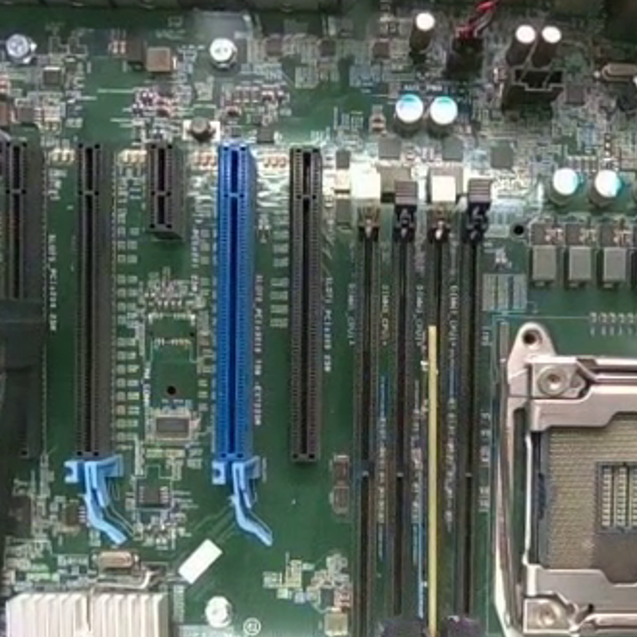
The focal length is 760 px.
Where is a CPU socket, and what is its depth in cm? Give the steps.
Position in the image: (622, 487)
Opposite edges: (618, 636), (624, 360)
Apparent size = √((624 - 618)² + (636 - 360)²) = 276 px
True size ≈ 8.3 cm
Distance from the camera = focal length × true size / apparent size = 760 × 8.3 / 276 = 22.9 cm
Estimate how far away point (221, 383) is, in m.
0.219
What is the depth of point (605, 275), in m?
0.223
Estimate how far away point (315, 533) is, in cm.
22.9
